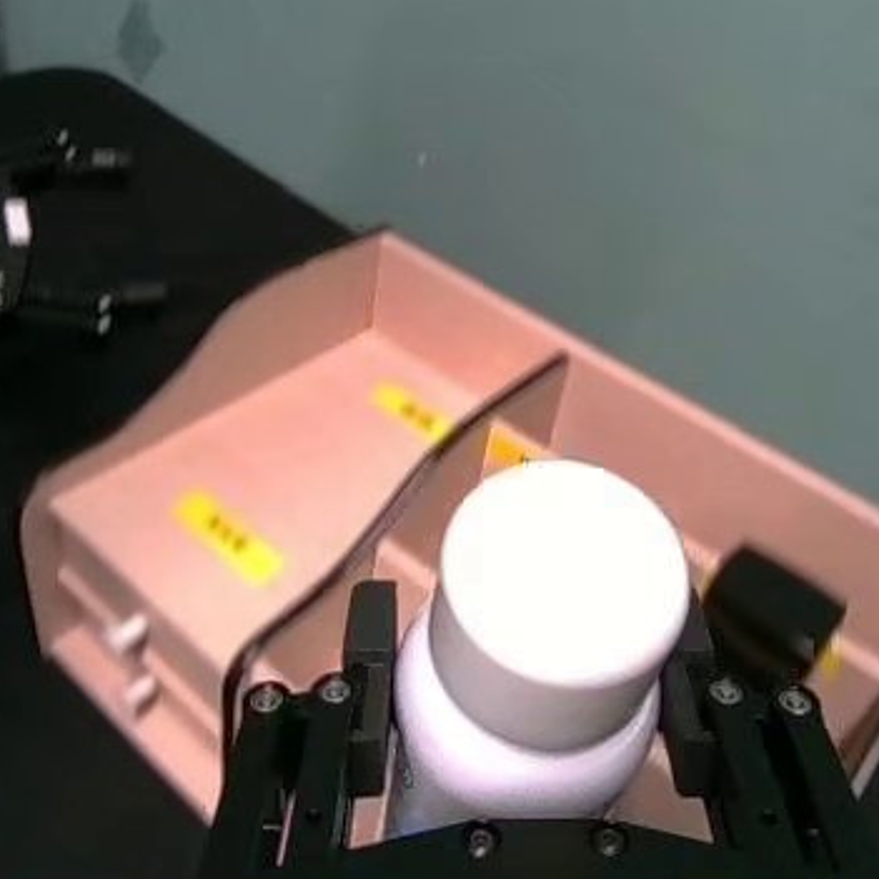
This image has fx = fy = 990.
Is the white cap seen at (524, 632)'s width bigger than 0.015 m? Write 1 for yes and 0 for no.
1
depth from camera for the white cap seen at (524, 632)
A rough figure will do.
0.12 m.
